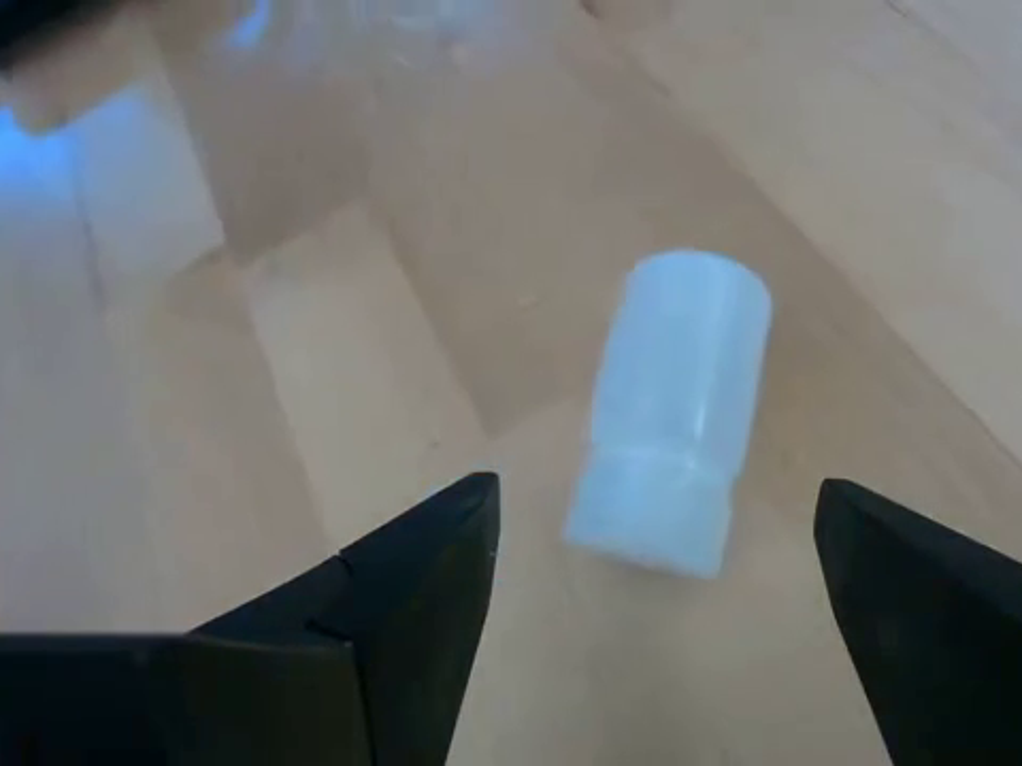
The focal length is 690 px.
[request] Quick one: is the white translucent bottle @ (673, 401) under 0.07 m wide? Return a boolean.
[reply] True
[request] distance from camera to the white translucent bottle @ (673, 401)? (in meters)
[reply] 0.136 m
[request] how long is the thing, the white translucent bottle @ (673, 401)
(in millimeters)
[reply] 64 mm
